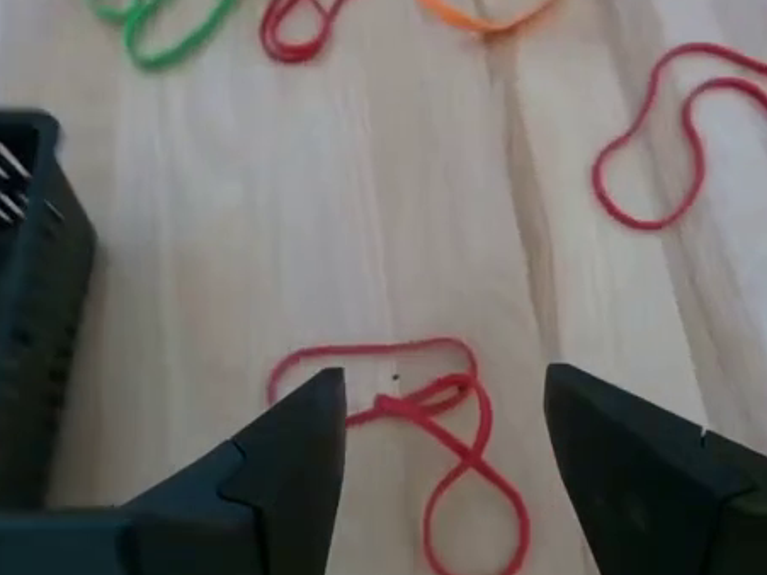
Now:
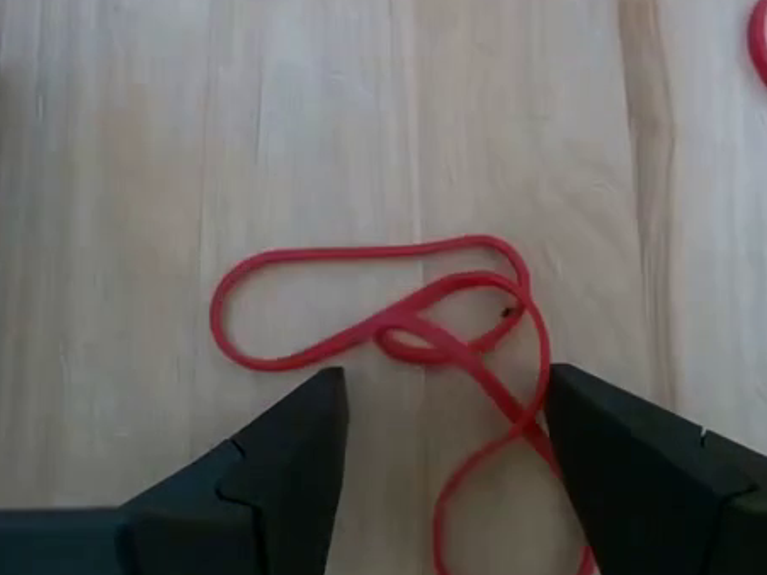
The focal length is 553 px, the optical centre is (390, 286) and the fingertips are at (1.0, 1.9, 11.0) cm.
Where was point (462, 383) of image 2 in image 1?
[432, 437]
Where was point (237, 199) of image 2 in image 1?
[271, 320]
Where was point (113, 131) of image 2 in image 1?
[186, 283]
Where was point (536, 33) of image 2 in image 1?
[456, 194]
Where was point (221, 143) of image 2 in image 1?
[257, 284]
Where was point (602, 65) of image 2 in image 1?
[501, 209]
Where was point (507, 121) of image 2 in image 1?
[443, 253]
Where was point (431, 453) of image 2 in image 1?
[412, 485]
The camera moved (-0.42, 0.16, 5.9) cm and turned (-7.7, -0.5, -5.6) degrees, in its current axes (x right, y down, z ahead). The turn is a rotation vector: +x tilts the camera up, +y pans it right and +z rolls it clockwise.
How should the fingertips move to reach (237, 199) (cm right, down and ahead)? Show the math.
Match in image 1: (271, 320)
Lens distortion: small
Without the rotation = (271, 320) rotated by (7.7, 0.5, 5.6) degrees = (277, 234)
Shift in x = 277 − 237 = 40 px
Pixels from centre = 277 − 390 = -113 px
Depth = (focal length × move right − pixels from centre × move ahead) ÷ shift = (553 × (-0.42) − (-113) × 5.9) ÷ 40 = (-232.26 − (-666.7)) ÷ 40 = 434.44 ÷ 40 = 10.9 cm
Right of the camera = (x − centre x) × depth ÷ focal length = (237 − 390) × 10.9 ÷ 553 = -3.0 cm
Down from the camera = (y − centre y) × depth ÷ focal length = (199 − 286) × 10.9 ÷ 553 = -1.7 cm
From the fingertips = (right, down, depth) − fingertips = (-3.0, -1.7, 10.9) − (1.0, 1.9, 11.0) = (-4.0, -3.6, -0.1) cm
Between the fingers? no
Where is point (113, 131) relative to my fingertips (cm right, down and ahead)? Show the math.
Match in image 1: (186, 283)
Lens distortion: small
Without the rotation = (186, 283) rotated by (7.7, 0.5, 5.6) degrees = (194, 188)
Shift in x = 194 − 113 = 81 px
Pixels from centre = 194 − 390 = -196 px
Depth = (focal length × move right − pixels from centre × move ahead) ÷ shift = (553 × (-0.42) − (-196) × 5.9) ÷ 81 = (-232.26 − (-1156.4)) ÷ 81 = 924.14 ÷ 81 = 11.4 cm
Right of the camera = (x − centre x) × depth ÷ focal length = (113 − 390) × 11.4 ÷ 553 = -5.7 cm
Down from the camera = (y − centre y) × depth ÷ focal length = (131 − 286) × 11.4 ÷ 553 = -3.2 cm
From the fingertips = (right, down, depth) − fingertips = (-5.7, -3.2, 11.4) − (1.0, 1.9, 11.0) = (-6.7, -5.1, 0.4) cm
Between the fingers? no
